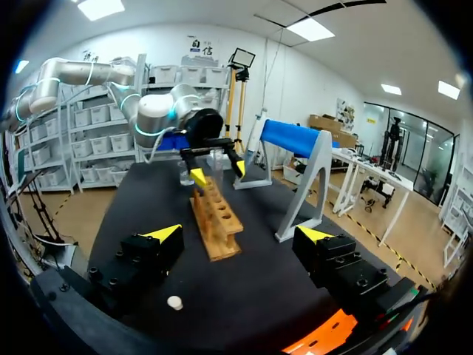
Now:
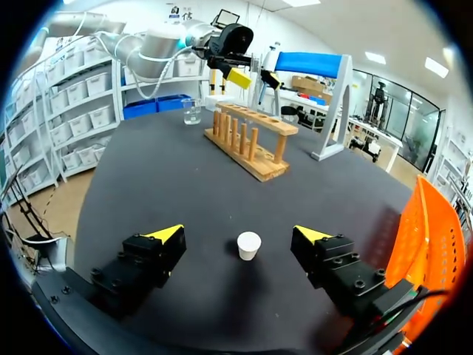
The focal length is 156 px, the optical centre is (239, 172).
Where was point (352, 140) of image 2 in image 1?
[366, 181]
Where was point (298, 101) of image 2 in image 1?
hidden
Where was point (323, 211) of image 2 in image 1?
[248, 295]
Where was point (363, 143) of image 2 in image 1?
[377, 183]
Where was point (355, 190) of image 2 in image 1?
[300, 278]
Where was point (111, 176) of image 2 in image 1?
[114, 228]
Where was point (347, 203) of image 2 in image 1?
[279, 292]
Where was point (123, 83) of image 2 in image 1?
hidden
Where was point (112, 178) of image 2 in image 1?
[114, 230]
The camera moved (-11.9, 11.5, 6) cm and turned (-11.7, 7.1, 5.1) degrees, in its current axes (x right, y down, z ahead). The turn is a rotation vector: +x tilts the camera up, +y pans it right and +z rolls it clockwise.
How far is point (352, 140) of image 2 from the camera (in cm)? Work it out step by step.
Match in image 1: (366, 181)
Lens distortion: too large to triangulate
Estimated depth ≈ 257.9 cm
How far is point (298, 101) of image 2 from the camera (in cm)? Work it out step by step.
Match in image 1: hidden, so can't triangulate
Estimated depth ≈ 187.4 cm
